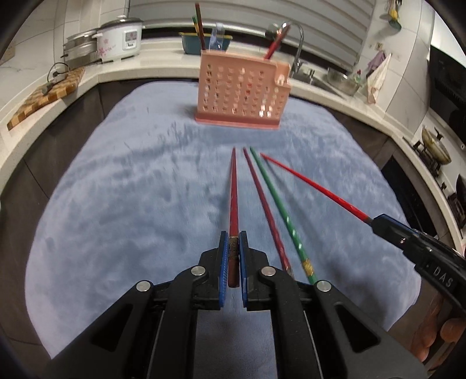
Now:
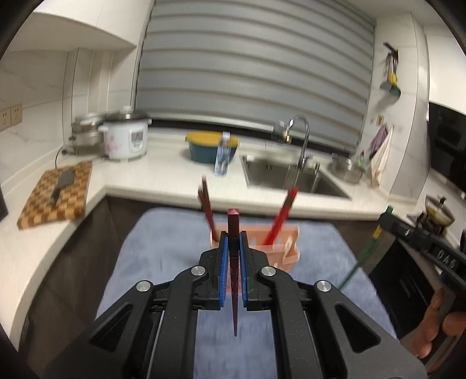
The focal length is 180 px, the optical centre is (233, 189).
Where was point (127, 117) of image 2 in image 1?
[122, 20]
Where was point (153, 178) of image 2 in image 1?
[145, 62]
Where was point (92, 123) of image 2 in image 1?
[85, 35]
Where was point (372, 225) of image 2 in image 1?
[368, 131]
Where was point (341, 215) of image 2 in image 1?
[336, 106]
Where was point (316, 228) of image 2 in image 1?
[310, 105]
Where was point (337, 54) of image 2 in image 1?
out of view
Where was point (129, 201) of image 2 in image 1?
[121, 84]
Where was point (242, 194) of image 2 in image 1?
hidden
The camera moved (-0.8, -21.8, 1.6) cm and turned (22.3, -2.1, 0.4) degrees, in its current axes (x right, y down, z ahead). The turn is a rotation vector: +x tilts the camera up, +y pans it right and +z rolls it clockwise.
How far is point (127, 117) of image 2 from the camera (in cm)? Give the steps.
Match in image 1: (122, 20)
Lens distortion: too large to triangulate
Estimated depth ≈ 66.1 cm
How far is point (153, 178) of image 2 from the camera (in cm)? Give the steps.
Match in image 1: (145, 62)
Lens distortion: too large to triangulate
Estimated depth ≈ 65.6 cm
